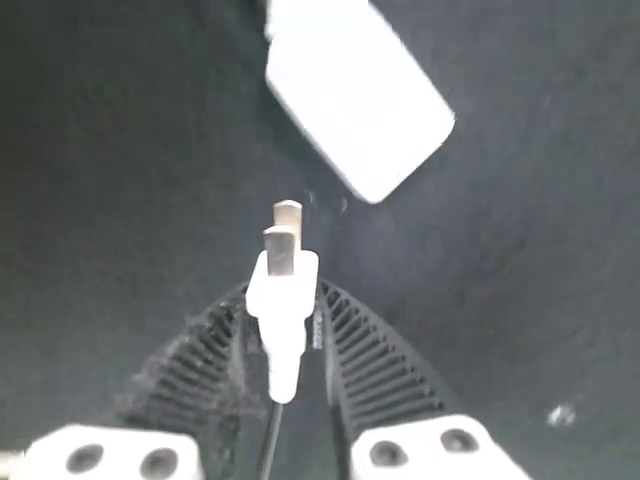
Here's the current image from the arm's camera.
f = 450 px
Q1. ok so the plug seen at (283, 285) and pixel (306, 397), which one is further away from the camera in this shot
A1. pixel (306, 397)

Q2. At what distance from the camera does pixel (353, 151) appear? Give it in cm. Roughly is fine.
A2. 12

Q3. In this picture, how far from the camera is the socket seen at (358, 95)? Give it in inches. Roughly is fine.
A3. 5

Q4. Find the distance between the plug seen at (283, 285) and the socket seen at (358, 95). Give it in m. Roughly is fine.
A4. 0.05

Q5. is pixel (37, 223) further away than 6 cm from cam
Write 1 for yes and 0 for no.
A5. 1

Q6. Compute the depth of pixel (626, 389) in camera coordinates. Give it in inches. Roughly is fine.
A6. 7

